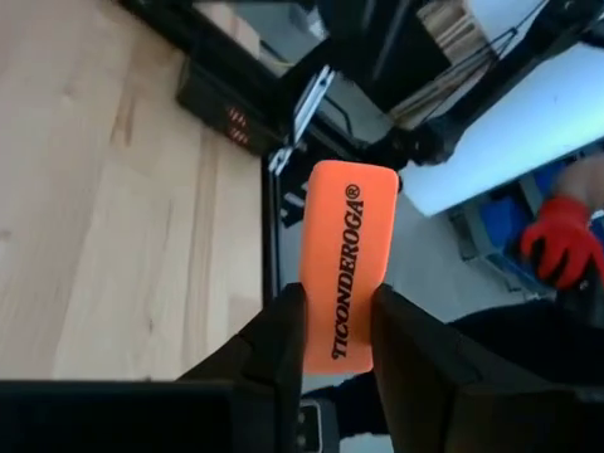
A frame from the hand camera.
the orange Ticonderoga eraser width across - 2.1 cm
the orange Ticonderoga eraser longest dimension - 5.4 cm
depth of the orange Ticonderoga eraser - 10.1 cm
